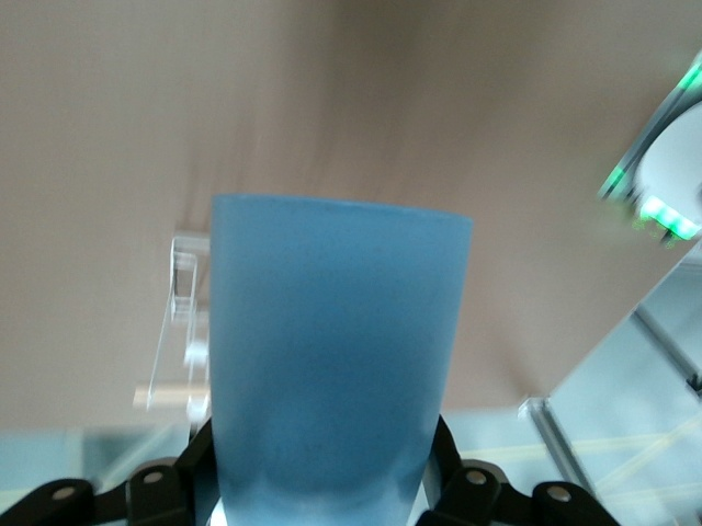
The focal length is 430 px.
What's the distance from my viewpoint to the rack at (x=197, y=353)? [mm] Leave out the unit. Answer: 407
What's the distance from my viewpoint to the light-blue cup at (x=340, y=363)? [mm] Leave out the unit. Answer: 97
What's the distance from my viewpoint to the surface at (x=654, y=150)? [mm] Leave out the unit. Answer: 523
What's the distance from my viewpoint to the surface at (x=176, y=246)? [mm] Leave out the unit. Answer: 505
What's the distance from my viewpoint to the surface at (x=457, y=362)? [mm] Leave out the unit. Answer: 793
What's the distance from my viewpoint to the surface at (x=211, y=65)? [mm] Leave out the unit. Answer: 384
